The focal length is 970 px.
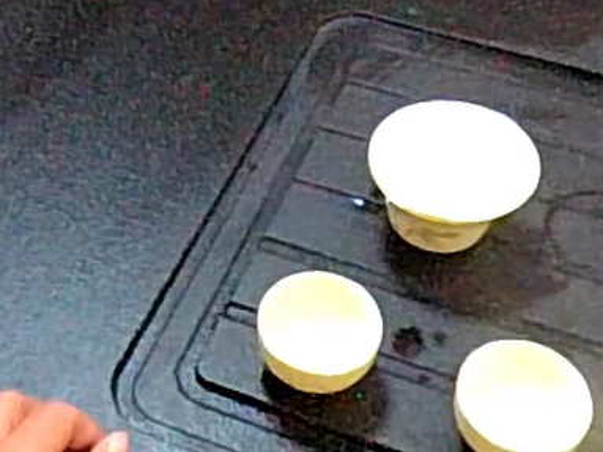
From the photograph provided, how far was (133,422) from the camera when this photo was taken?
18.86 inches

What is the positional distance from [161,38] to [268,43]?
0.074m

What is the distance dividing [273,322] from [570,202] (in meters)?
0.222

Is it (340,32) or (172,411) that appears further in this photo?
(340,32)

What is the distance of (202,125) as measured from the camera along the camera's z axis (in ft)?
2.015

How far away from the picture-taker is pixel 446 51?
2.265 feet

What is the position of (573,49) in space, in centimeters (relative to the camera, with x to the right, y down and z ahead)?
(19.5, -12.7, 70.3)

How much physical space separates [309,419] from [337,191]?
0.517 feet

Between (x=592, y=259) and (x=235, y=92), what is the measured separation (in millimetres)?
244

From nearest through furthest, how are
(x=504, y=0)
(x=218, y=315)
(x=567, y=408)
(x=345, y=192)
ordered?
1. (x=567, y=408)
2. (x=218, y=315)
3. (x=345, y=192)
4. (x=504, y=0)

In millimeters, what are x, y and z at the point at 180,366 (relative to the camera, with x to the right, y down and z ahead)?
(-63, 72, 506)

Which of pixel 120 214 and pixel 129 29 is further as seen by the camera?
pixel 129 29

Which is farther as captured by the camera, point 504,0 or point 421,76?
point 504,0

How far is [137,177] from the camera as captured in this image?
22.88 inches

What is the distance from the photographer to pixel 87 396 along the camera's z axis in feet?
1.591

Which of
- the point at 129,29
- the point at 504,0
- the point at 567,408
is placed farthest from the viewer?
the point at 504,0

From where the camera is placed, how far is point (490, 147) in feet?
1.760

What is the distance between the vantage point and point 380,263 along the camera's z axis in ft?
1.811

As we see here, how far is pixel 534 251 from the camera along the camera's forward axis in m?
0.565

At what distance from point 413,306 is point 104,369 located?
0.548 ft

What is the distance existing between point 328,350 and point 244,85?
0.769 ft

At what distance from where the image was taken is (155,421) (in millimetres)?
482

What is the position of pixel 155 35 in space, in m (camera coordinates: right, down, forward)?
(-0.101, -0.131, 0.660)
